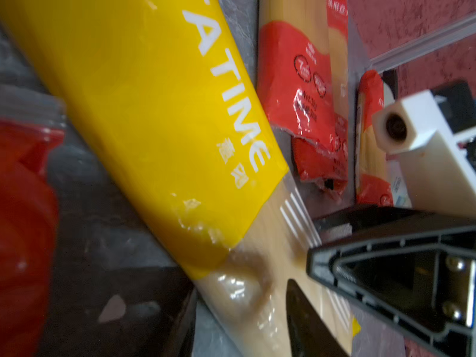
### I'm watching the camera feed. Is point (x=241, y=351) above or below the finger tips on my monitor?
below

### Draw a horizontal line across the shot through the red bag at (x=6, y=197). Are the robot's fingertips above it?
no

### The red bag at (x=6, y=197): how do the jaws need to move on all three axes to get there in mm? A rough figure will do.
left: 50, up: 65, back: 24

